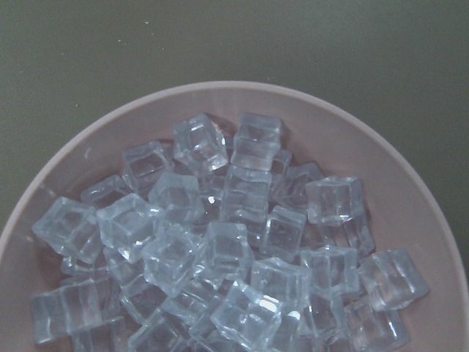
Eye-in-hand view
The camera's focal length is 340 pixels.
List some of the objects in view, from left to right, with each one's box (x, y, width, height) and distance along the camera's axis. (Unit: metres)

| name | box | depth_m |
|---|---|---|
| pink bowl | [0, 81, 469, 271] | 0.174 |
| clear plastic ice cube | [32, 197, 71, 67] | 0.164 |
| clear plastic ice cube | [32, 280, 70, 63] | 0.167 |
| clear plastic ice cube | [72, 317, 56, 35] | 0.177 |
| clear plastic ice cube | [80, 175, 52, 34] | 0.182 |
| clear plastic ice cube | [97, 194, 66, 69] | 0.168 |
| clear plastic ice cube | [122, 141, 52, 57] | 0.178 |
| clear plastic ice cube | [143, 224, 60, 73] | 0.173 |
| clear plastic ice cube | [149, 172, 55, 50] | 0.178 |
| clear plastic ice cube | [173, 114, 55, 61] | 0.177 |
| clear plastic ice cube | [205, 221, 49, 58] | 0.181 |
| clear plastic ice cube | [211, 281, 70, 70] | 0.176 |
| clear plastic ice cube | [231, 114, 50, 57] | 0.181 |
| clear plastic ice cube | [251, 257, 60, 53] | 0.181 |
| clear plastic ice cube | [259, 205, 47, 58] | 0.192 |
| clear plastic ice cube | [273, 162, 52, 50] | 0.196 |
| clear plastic ice cube | [300, 246, 59, 50] | 0.185 |
| clear plastic ice cube | [305, 176, 60, 49] | 0.189 |
| clear plastic ice cube | [345, 296, 65, 56] | 0.184 |
| clear plastic ice cube | [358, 249, 71, 62] | 0.179 |

